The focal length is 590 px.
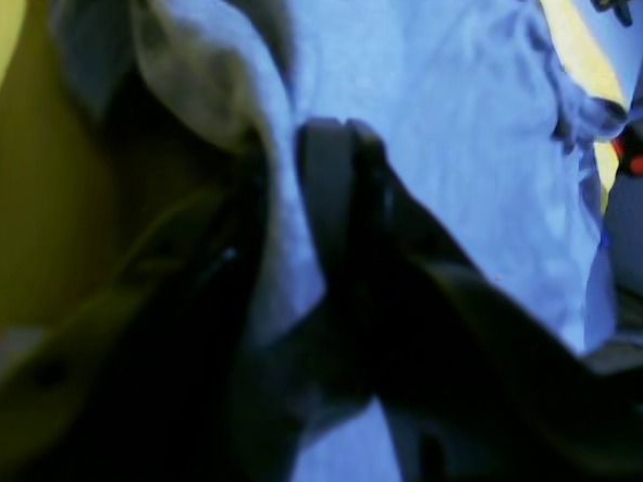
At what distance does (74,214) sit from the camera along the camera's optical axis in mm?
169

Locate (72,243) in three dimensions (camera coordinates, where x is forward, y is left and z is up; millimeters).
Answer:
(168, 72, 0)

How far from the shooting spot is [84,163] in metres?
0.171

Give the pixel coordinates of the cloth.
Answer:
(406, 42)

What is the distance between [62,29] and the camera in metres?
0.164

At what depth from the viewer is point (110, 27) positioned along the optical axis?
6.44 inches

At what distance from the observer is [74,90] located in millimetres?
168

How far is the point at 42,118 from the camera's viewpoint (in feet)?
0.541

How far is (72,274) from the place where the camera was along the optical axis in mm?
166

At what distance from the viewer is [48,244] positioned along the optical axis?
6.39 inches
